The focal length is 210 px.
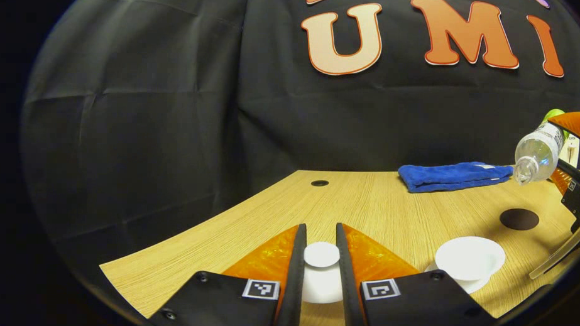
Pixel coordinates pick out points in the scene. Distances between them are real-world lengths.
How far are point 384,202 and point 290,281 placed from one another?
1.471 ft

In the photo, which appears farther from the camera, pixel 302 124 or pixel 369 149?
pixel 302 124

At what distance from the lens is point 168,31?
469mm

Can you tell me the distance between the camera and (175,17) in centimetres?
46.8

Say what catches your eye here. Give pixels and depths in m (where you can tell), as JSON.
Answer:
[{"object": "open white teacup", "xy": [470, 257]}, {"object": "table", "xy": [369, 208], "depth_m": 0.444}, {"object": "bottle", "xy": [538, 154]}, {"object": "folded blue cloth", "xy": [452, 176], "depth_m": 0.435}, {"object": "dark round coaster", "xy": [519, 218]}, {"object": "teacup lid", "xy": [321, 273], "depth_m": 0.097}]

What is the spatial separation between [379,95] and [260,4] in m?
0.814

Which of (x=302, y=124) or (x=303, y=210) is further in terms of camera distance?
(x=302, y=124)

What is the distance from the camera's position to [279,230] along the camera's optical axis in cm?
37.5

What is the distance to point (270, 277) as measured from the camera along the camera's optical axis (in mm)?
85

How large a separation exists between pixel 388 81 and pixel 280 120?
1.509 ft

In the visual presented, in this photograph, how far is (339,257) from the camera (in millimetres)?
105

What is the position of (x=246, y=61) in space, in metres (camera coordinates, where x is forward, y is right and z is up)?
(0.795, -0.215, 0.511)

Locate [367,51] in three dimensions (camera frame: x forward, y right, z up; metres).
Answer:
(0.570, 0.267, 0.445)

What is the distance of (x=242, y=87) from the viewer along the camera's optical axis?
833 mm

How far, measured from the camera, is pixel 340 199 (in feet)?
1.694

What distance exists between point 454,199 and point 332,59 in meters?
0.676

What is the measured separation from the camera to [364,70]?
59.6cm

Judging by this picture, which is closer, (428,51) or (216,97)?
(428,51)
